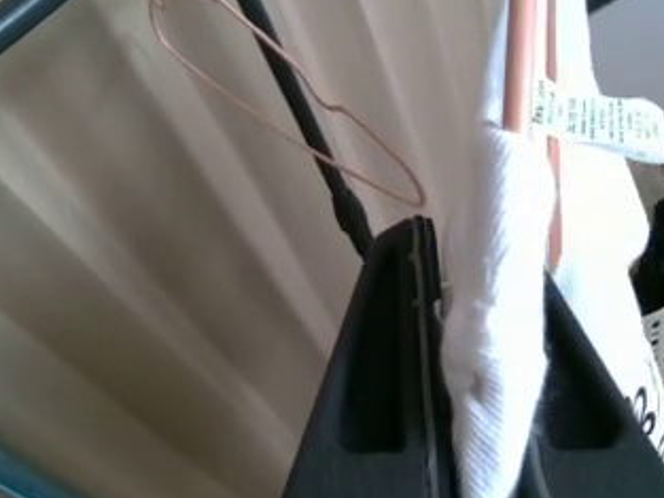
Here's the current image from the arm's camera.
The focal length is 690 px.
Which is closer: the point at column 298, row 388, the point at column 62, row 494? the point at column 62, row 494
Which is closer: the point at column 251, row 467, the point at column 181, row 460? the point at column 181, row 460
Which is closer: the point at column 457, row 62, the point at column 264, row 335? the point at column 264, row 335
